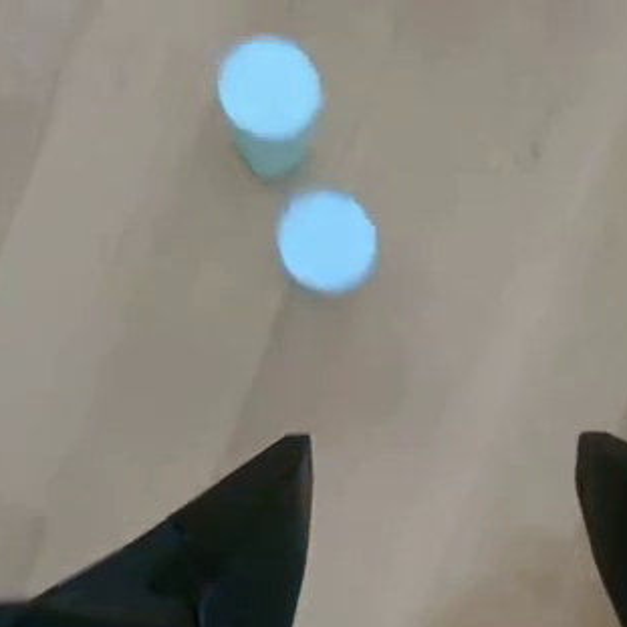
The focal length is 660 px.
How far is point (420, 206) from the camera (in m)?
0.24
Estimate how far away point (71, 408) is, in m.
0.23
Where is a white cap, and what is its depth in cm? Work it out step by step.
Pixel: (325, 228)
Opposite edges: (327, 190), (327, 293)
Apparent size = 293 − 190 = 103 px
Real size ≈ 2.8 cm
Distance = focal length × real size ÷ apparent size = 660 × 2.8 ÷ 103 = 17.9 cm
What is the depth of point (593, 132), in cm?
24.9
